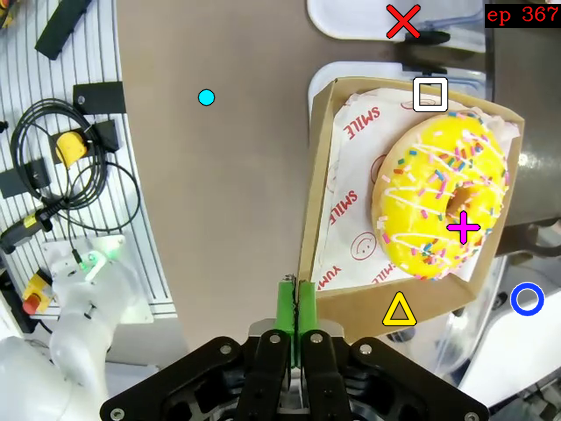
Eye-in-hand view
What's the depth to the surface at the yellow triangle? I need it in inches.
It's roughly 8 inches from the lens.
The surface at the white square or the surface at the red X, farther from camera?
The surface at the red X, by depth.
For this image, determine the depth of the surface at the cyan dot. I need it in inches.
About 15 inches from the camera.
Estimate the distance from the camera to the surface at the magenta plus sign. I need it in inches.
About 6 inches.
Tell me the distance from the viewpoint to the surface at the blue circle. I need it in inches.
Estimated at 27 inches.
